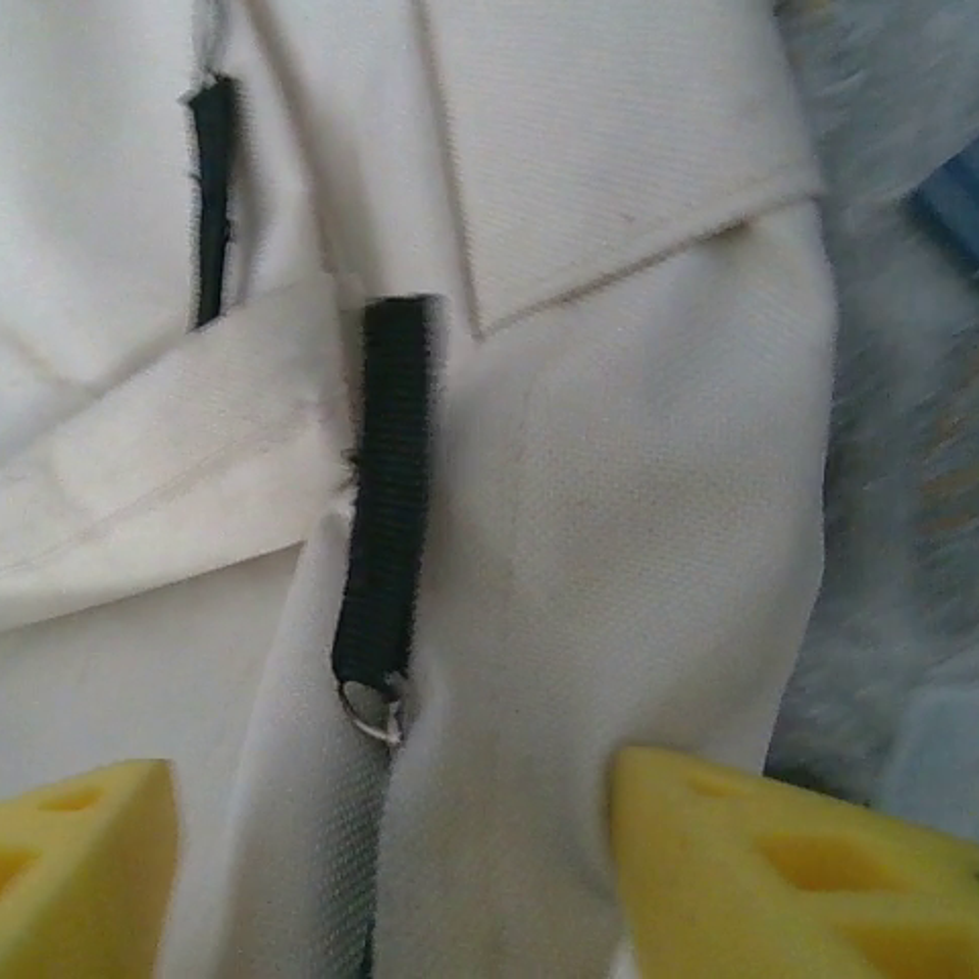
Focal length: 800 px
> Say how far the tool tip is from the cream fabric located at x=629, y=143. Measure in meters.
0.083 m
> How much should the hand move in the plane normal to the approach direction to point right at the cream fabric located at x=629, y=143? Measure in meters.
right by 0.029 m, up by 0.069 m
